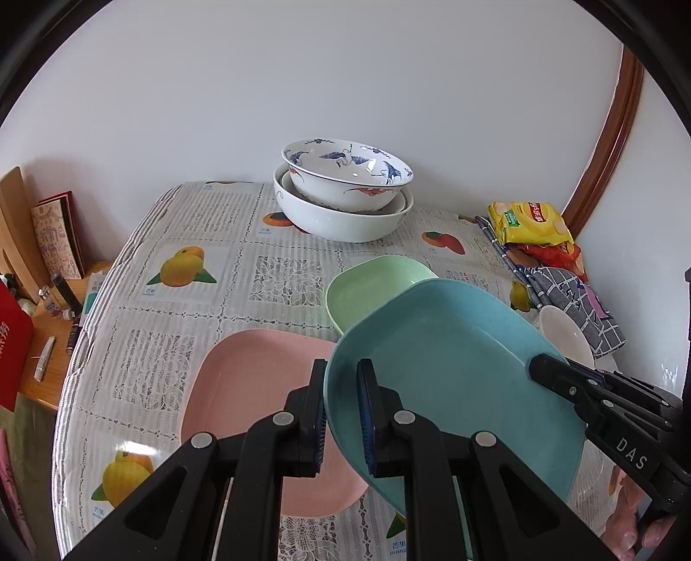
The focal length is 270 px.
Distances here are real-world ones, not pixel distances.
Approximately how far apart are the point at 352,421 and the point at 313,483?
0.326 ft

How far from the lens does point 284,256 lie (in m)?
0.32

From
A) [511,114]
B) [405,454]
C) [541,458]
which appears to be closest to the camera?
[405,454]

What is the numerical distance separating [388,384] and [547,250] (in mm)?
535

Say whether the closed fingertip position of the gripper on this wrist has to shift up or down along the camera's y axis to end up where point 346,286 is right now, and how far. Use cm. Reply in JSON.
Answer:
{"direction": "up", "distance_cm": 4.9}

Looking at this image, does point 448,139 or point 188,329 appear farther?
point 448,139

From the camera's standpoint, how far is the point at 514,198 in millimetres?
506

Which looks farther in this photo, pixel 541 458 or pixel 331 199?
pixel 331 199

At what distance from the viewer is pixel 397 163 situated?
14.08 inches

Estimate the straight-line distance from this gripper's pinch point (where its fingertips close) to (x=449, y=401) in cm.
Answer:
6.5

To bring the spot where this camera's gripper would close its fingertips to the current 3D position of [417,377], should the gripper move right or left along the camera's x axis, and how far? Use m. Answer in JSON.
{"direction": "right", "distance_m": 0.042}

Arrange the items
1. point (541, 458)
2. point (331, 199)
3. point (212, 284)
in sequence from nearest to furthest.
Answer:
1. point (541, 458)
2. point (212, 284)
3. point (331, 199)

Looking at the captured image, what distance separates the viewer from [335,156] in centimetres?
38.7

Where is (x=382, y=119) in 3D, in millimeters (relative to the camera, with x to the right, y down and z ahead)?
(70, -310, 374)

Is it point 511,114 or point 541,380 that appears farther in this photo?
point 511,114

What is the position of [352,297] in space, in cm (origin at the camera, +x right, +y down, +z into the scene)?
(1.1, -0.3, 28.3)

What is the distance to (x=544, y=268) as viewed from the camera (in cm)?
37.3

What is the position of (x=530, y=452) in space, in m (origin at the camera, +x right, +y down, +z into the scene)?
(0.111, 0.090, 0.108)

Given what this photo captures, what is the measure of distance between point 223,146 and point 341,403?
45.1 centimetres

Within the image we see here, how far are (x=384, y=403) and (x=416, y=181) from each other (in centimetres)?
48.3

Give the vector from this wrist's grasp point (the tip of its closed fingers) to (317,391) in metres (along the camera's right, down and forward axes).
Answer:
(-0.009, -0.001, -0.036)

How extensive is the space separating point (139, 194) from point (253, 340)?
0.45 metres

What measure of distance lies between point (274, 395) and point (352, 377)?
0.10 metres

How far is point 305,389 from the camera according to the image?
0.316 ft

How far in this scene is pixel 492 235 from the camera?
0.47 meters

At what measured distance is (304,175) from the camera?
279mm

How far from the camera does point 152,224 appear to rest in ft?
1.01
